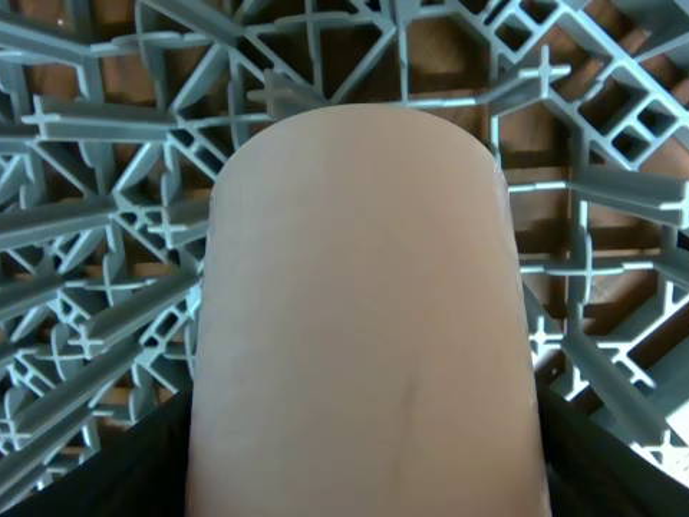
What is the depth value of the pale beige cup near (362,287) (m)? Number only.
0.073

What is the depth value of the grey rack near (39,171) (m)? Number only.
0.234

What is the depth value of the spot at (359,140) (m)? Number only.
0.082

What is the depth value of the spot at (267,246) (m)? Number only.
0.080

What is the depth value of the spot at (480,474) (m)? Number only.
0.068

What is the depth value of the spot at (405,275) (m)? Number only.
0.074

